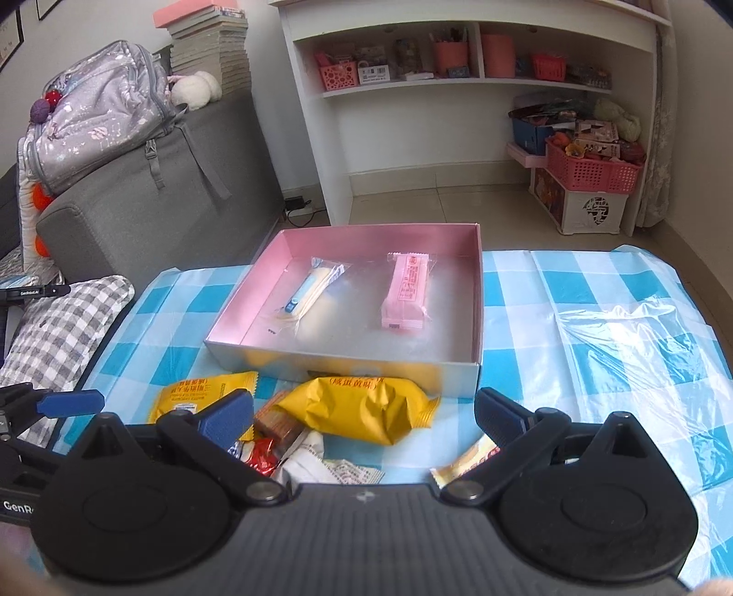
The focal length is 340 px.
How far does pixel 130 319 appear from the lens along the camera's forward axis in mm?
423

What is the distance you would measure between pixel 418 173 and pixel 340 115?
36.8 centimetres

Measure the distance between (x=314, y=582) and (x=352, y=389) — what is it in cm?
19.6

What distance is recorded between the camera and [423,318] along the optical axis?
0.313m

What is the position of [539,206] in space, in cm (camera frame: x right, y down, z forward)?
(62.6, -37.7, 105.4)

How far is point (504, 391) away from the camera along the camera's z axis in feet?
0.846

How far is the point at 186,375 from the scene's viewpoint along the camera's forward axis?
332mm

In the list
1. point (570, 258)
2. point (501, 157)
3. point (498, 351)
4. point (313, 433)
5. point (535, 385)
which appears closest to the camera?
point (313, 433)

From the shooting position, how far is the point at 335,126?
1029mm

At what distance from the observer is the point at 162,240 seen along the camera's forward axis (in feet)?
1.883

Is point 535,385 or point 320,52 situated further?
point 320,52

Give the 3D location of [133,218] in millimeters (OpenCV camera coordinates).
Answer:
(-413, -168, 494)

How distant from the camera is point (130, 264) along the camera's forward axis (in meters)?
0.491

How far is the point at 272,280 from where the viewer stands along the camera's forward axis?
16.25 inches

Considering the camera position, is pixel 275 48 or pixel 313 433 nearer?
pixel 313 433

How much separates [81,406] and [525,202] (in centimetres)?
128.8

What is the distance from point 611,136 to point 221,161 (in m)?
1.062

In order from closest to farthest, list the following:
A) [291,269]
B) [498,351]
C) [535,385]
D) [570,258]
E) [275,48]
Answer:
[535,385]
[498,351]
[570,258]
[291,269]
[275,48]

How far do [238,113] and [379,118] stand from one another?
1.606 ft

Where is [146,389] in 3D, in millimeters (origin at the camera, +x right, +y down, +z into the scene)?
(-247, 88, 325)

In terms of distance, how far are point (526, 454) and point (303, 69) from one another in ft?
2.880

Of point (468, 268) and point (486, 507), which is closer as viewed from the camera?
point (486, 507)

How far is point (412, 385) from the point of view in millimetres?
235
